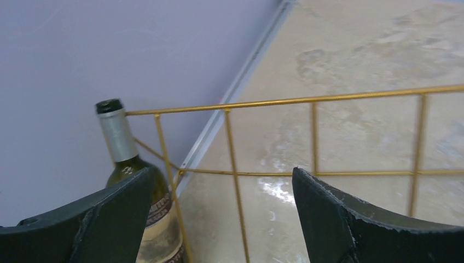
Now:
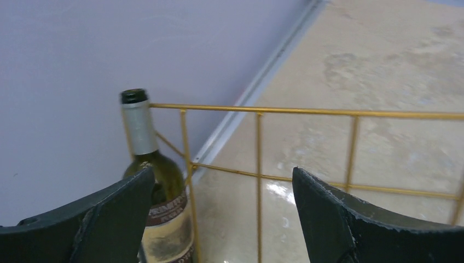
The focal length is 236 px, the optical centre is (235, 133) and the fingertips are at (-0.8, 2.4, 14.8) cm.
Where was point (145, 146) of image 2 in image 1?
[125, 153]
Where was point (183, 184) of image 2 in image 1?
[166, 187]
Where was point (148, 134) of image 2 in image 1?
[126, 141]
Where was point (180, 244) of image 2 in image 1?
[169, 246]
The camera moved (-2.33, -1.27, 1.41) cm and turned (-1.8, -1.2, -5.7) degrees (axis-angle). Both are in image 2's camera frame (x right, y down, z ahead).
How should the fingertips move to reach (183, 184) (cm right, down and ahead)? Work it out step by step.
Match in image 1: (166, 187)
Lens distortion: small
Without the rotation = (166, 187) rotated by (1.8, 1.2, 5.7) degrees = (167, 172)
Disparity in x = 167 − 183 = -16 px
Pixels from centre = 167 − 235 = -68 px
Depth = (focal length × move right − pixels from centre × move ahead) / disparity = (236 × (-2.33) − (-68) × 1.41) / (-16) = (-549.88 − (-95.88)) / (-16) = -454 / (-16) = 28.4 cm
Right of the camera = (x − centre x) × depth / focal length = (183 − 235) × 28.4 / 236 = -6.3 cm
Down from the camera = (y − centre y) × depth / focal length = (184 − 133) × 28.4 / 236 = 6.1 cm
Offset = (right, down, depth) − fingertips = (-6.3, 6.1, 28.4) − (-0.8, 2.4, 14.8) = (-5.5, 3.7, 13.6) cm
Between the fingers? no
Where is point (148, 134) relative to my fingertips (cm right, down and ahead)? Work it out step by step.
Match in image 1: (126, 141)
Lens distortion: small
Without the rotation = (126, 141) rotated by (1.8, 1.2, 5.7) degrees = (132, 123)
Disparity in x = 132 − 148 = -16 px
Pixels from centre = 132 − 235 = -103 px
Depth = (focal length × move right − pixels from centre × move ahead) / disparity = (236 × (-2.33) − (-103) × 1.41) / (-16) = (-549.88 − (-145.23)) / (-16) = -404.65 / (-16) = 25.3 cm
Right of the camera = (x − centre x) × depth / focal length = (148 − 235) × 25.3 / 236 = -9.3 cm
Down from the camera = (y − centre y) × depth / focal length = (134 − 133) × 25.3 / 236 = 0.1 cm
Offset = (right, down, depth) − fingertips = (-9.3, 0.1, 25.3) − (-0.8, 2.4, 14.8) = (-8.5, -2.3, 10.5) cm
Between the fingers? no
